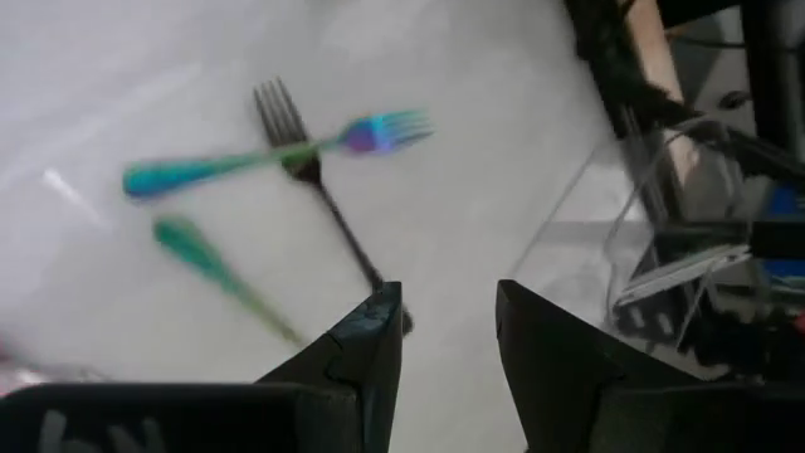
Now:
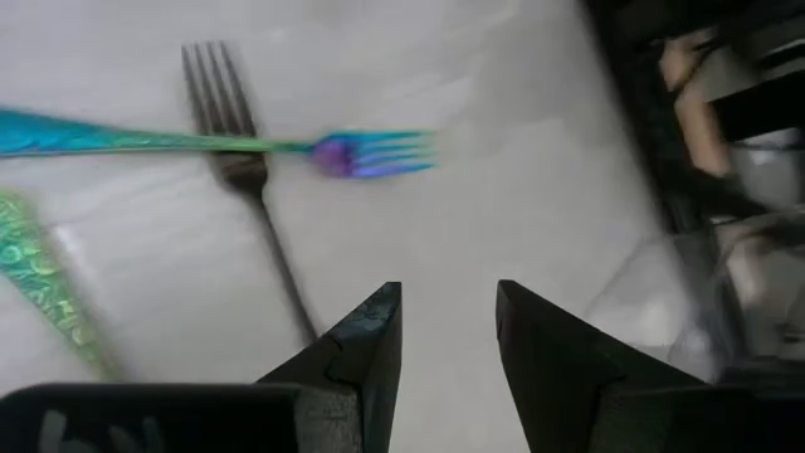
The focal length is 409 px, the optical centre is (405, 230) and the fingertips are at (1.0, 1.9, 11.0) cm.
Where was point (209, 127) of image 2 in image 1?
[278, 141]
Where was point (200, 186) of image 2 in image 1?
[280, 184]
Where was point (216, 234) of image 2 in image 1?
[297, 214]
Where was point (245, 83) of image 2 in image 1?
[293, 101]
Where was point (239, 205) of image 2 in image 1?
[307, 191]
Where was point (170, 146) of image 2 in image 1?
[257, 163]
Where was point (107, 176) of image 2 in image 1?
[225, 191]
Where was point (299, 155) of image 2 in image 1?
[336, 145]
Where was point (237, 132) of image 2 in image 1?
[295, 140]
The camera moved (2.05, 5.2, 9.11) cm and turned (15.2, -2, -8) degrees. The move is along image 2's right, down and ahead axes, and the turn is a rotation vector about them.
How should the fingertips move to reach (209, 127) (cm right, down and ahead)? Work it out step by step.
Same point in image 1: (278, 141)
Lens distortion: small
Without the rotation = (278, 141) rotated by (-15.2, 2, 8) degrees = (302, 236)
Shift in y = 236 − 127 = 109 px
Pixels from centre = 236 − 230 = 6 px
Depth = (focal length × move down − pixels from centre × move ahead) ÷ shift = (409 × 5.2 − 6 × 9.11) ÷ 109 = (2126.8 − 54.66) ÷ 109 = 2072.14 ÷ 109 = 19.0 cm
Right of the camera = (x − centre x) × depth ÷ focal length = (209 − 405) × 19.0 ÷ 409 = -9.1 cm
Down from the camera = (y − centre y) × depth ÷ focal length = (127 − 230) × 19.0 ÷ 409 = -4.8 cm
Offset = (right, down, depth) − fingertips = (-9.1, -4.8, 19.0) − (1.0, 1.9, 11.0) = (-10.1, -6.7, 8.0) cm
Would the fingertips close on that exact spot? no
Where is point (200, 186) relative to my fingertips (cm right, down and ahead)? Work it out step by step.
Same point in image 1: (280, 184)
Lens distortion: small
Without the rotation = (280, 184) rotated by (-15.2, 2, 8) degrees = (295, 277)
Shift in x = 295 − 200 = 95 px
Pixels from centre = 295 − 405 = -110 px
Depth = (focal length × move right − pixels from centre × move ahead) ÷ shift = (409 × 2.05 − (-110) × 9.11) ÷ 95 = (838.45 − (-1002.1)) ÷ 95 = 1840.55 ÷ 95 = 19.4 cm
Right of the camera = (x − centre x) × depth ÷ focal length = (200 − 405) × 19.4 ÷ 409 = -9.7 cm
Down from the camera = (y − centre y) × depth ÷ focal length = (186 − 230) × 19.4 ÷ 409 = -2.1 cm
Offset = (right, down, depth) − fingertips = (-9.7, -2.1, 19.4) − (1.0, 1.9, 11.0) = (-10.7, -4.0, 8.4) cm
Would the fingertips close on that exact spot? no
